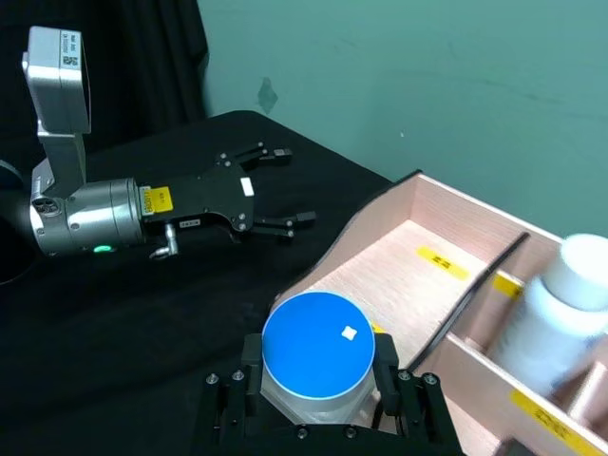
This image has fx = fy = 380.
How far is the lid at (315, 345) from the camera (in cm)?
15.7
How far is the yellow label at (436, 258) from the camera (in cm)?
33.2
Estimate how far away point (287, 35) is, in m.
0.65
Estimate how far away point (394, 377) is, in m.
0.14
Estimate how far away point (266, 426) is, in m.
0.28
